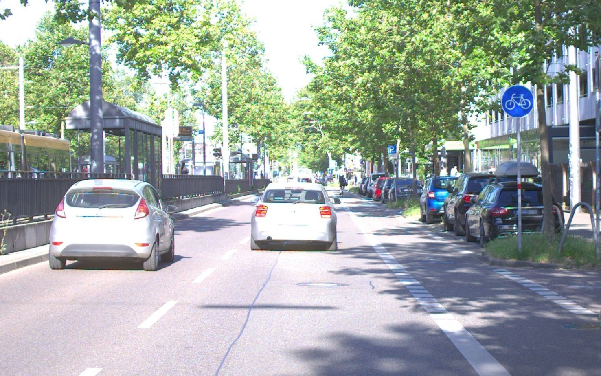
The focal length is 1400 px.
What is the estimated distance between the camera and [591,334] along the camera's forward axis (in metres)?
13.8

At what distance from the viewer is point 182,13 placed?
57168mm

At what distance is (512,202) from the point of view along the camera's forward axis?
29.9 m

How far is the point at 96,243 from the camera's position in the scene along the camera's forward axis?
68.9 feet

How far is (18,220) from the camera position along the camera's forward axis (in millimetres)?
24327

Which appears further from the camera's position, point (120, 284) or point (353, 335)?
point (120, 284)

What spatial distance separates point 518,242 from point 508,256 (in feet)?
2.49

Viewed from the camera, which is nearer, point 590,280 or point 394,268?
point 590,280

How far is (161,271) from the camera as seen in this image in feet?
69.7

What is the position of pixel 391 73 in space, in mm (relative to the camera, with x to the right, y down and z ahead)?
(2883, -3607, 44304)

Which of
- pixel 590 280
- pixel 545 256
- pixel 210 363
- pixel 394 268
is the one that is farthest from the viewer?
pixel 545 256

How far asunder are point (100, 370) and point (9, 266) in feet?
34.5

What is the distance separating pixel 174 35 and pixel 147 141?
16461 millimetres

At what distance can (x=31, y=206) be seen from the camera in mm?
25380

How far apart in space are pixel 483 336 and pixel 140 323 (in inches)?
135

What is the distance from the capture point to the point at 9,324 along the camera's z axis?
45.8ft

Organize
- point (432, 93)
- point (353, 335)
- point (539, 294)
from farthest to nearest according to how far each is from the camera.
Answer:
point (432, 93)
point (539, 294)
point (353, 335)

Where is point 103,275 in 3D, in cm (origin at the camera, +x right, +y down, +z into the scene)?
(-284, 126, 2021)

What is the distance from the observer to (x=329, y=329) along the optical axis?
1388 centimetres

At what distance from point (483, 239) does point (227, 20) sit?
27.3 meters

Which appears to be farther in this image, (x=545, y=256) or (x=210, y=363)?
(x=545, y=256)

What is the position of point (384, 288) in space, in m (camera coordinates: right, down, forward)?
(1.13, 1.35, 18.75)

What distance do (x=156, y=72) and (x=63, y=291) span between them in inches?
1694
